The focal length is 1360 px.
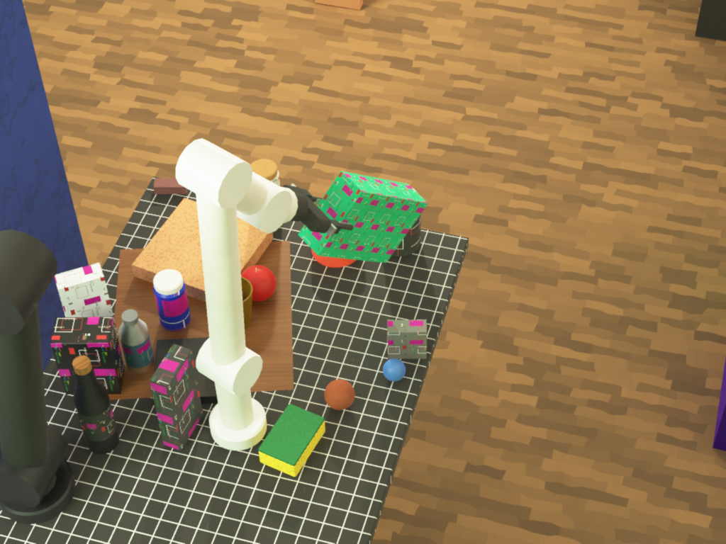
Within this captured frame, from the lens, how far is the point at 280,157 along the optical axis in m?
3.909

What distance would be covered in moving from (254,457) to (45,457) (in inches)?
14.71

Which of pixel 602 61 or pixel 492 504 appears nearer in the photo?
pixel 492 504

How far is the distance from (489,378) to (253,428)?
1.036 meters

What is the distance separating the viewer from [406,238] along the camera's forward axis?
8.983 feet

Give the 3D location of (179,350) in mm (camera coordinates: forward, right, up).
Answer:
(2381, -322, -137)

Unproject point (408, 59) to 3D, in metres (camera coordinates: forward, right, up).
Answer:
(4.195, 0.141, 0.656)

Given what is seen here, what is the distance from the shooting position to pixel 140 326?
2522 millimetres

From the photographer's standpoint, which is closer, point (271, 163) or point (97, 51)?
point (271, 163)

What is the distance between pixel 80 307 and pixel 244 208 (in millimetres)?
550

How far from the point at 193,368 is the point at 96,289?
0.275m

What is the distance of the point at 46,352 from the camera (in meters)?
3.140

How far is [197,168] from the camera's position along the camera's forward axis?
201.8 centimetres

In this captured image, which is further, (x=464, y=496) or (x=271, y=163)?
(x=464, y=496)

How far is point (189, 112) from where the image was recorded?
4.046m

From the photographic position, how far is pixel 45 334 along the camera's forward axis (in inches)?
122.58

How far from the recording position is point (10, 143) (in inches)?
108.98

